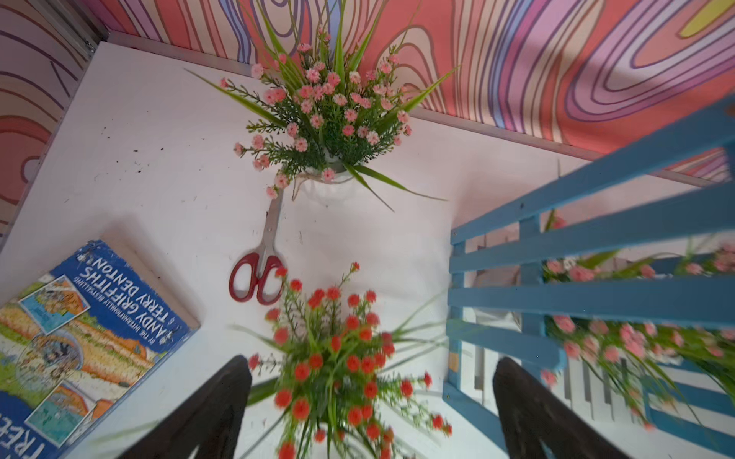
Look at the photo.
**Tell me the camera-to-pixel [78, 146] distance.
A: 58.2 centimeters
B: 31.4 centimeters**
B: 31.4 centimeters

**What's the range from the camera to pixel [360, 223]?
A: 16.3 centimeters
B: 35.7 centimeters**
B: 35.7 centimeters

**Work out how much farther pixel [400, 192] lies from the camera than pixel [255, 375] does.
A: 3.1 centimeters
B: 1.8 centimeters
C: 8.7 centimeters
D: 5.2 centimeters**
C: 8.7 centimeters

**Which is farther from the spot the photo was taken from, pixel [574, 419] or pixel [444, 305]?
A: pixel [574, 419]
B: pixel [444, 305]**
B: pixel [444, 305]

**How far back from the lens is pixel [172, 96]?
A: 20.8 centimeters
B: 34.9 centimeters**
B: 34.9 centimeters

